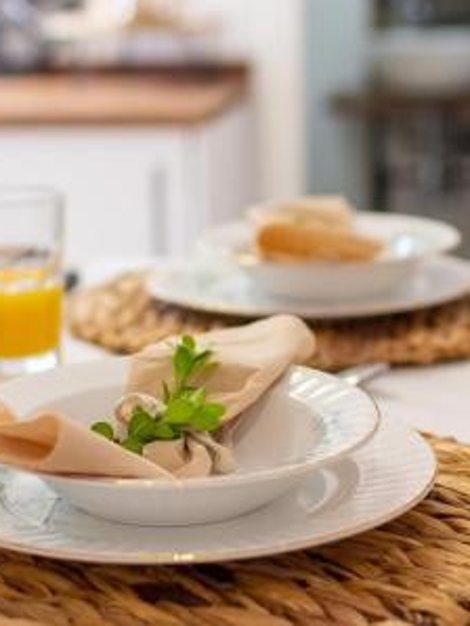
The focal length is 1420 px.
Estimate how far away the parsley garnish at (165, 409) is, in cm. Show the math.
Endpoints: (209, 349), (117, 444)
True span ≈ 7.3 cm
Span in the image = √((209 − 117)² + (444 − 349)²) = 132 px
Depth = focal length × true span ÷ span in the image = 1420 × 7.3 ÷ 132 = 78.5 cm
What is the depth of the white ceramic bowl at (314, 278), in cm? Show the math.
Endpoints: (198, 245), (458, 245)
True span ≈ 23.7 cm
Span in the image = 458 − 198 = 260 px
Depth = focal length × true span ÷ span in the image = 1420 × 23.7 ÷ 260 = 129.4 cm
